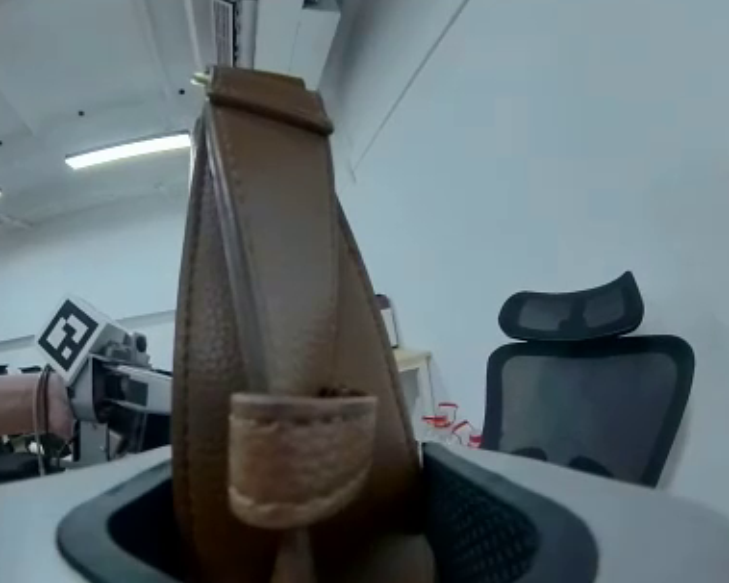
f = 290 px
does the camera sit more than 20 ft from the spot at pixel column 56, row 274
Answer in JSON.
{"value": false}

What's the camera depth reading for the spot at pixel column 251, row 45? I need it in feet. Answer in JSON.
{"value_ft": 5.0}

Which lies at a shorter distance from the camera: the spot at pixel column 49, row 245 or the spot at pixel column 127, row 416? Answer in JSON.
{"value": "spot at pixel column 127, row 416"}

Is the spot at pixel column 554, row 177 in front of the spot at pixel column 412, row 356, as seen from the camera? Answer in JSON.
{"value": true}

